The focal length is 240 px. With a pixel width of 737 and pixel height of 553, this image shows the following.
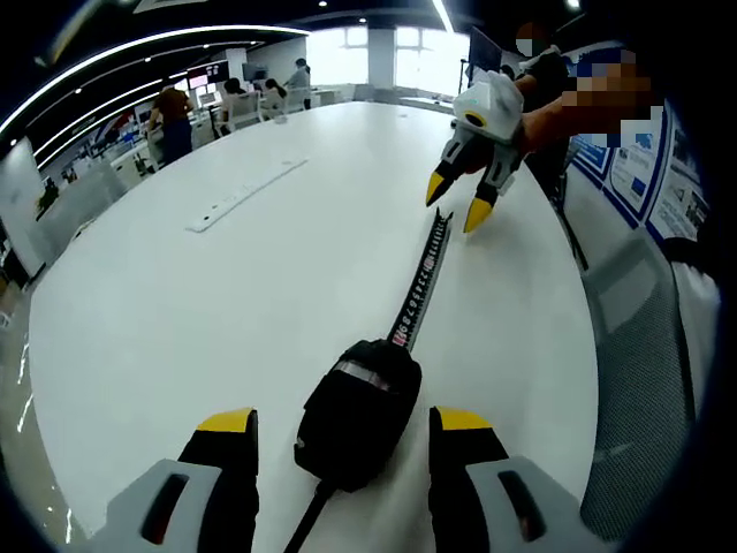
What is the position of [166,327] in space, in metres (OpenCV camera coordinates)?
(-0.202, 0.038, 0.205)

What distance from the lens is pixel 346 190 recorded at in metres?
0.379

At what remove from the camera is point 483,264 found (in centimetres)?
27.4

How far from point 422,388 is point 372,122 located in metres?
0.985

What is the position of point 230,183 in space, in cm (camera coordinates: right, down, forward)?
(-25.0, -22.3, 41.9)

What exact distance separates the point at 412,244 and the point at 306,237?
132 millimetres

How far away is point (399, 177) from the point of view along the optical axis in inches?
16.63

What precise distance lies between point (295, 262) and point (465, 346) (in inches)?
7.80

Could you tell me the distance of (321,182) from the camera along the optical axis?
0.399 m

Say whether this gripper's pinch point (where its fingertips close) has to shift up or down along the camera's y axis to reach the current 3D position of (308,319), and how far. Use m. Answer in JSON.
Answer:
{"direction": "up", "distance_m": 0.034}

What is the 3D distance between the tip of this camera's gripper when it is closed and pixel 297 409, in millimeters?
75

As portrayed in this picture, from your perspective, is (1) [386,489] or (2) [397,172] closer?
(1) [386,489]

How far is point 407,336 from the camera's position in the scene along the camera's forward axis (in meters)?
0.208

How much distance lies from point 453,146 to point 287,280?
26.4cm

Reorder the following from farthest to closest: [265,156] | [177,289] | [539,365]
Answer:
1. [265,156]
2. [177,289]
3. [539,365]

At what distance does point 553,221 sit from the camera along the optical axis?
37.9cm

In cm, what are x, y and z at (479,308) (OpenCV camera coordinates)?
(13.2, 1.6, 23.1)

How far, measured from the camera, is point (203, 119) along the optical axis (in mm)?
2290

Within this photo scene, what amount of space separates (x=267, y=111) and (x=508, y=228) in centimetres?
386.3

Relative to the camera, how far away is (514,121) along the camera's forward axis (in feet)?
0.543

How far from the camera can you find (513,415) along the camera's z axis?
158 millimetres

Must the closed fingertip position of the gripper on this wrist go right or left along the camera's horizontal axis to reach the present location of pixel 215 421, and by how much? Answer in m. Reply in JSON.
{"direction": "left", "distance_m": 0.062}

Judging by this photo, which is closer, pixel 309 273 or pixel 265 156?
pixel 309 273

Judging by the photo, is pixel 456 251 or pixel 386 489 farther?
pixel 456 251

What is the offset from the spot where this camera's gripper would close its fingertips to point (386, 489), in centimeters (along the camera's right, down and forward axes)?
(2.0, 7.9, 1.4)

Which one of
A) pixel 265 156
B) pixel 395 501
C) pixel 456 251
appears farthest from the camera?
pixel 265 156

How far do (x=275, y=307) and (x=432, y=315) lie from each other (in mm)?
151
